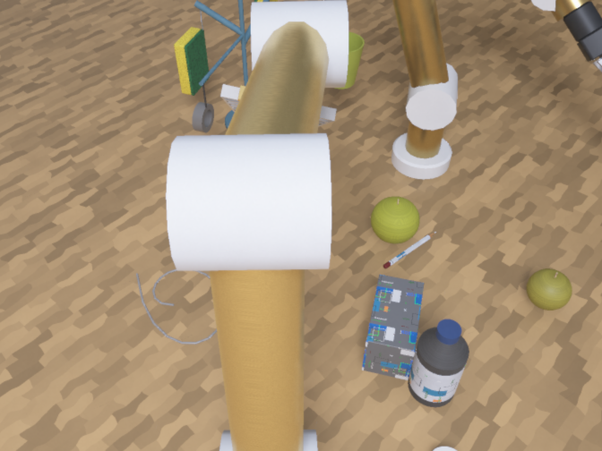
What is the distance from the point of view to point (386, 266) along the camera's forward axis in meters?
1.01

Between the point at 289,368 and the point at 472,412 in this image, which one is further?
the point at 472,412

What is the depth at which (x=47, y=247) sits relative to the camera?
104.9cm

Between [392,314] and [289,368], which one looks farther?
[392,314]

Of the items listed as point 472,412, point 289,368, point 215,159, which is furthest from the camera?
point 472,412

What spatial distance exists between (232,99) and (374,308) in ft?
1.15

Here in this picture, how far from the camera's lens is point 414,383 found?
841mm

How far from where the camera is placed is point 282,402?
1.525 feet

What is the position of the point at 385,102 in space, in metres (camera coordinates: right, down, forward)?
(0.186, -0.271, 1.346)

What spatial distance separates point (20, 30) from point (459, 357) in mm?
1400

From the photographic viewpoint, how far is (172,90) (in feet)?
4.52

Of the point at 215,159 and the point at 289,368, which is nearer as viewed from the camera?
the point at 215,159

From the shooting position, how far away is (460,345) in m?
0.78

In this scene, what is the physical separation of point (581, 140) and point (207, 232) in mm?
1119

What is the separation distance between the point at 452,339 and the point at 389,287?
0.16m

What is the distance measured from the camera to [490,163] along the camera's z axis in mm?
1206

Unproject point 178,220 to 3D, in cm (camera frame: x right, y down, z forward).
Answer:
(-6.8, -0.3, 33.7)

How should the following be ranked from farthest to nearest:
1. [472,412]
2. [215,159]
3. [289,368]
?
[472,412] → [289,368] → [215,159]

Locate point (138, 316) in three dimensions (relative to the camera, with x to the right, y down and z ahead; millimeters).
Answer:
(-256, 143, 951)

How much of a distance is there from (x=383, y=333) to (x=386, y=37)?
94.1 cm

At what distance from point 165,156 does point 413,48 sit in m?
0.53

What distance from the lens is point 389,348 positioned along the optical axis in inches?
32.75

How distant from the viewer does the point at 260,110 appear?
413 mm
